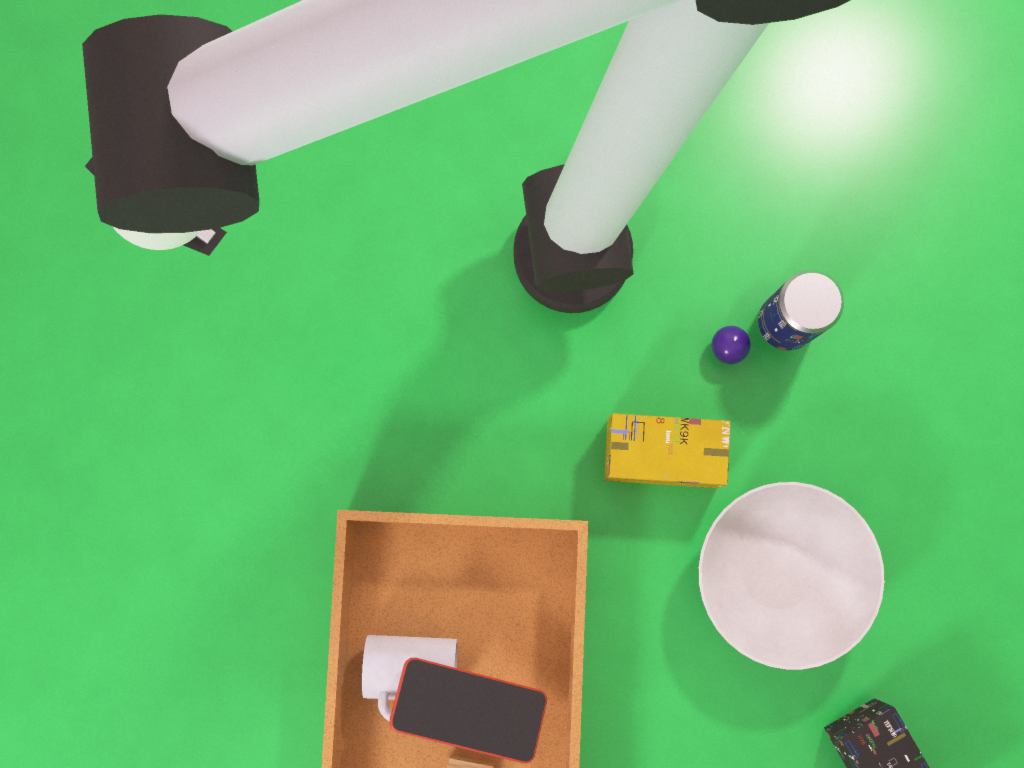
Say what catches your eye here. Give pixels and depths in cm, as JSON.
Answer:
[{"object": "can", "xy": [801, 310], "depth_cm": 126.3}, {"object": "phone", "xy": [468, 710], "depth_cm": 125.9}]

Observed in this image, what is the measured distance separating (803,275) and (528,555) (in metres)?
0.417

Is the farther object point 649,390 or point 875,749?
point 649,390

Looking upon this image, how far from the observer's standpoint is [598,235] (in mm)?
1152

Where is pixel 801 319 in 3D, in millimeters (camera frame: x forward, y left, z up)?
(1261, -295, 66)

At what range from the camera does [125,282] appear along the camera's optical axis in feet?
4.569

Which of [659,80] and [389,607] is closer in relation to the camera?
[659,80]

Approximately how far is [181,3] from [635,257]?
60.2 cm

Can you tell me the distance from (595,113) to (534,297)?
460 mm

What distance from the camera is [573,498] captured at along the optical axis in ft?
4.464

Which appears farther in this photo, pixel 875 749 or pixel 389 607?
pixel 389 607

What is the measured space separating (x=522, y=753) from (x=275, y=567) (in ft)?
1.094

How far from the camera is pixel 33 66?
56.10 inches

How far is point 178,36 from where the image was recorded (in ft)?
2.473

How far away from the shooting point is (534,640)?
1339mm

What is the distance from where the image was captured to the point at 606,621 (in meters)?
1.344

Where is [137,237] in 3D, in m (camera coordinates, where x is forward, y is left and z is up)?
(0.935, 0.283, 0.111)

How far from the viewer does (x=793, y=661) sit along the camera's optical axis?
1287 millimetres
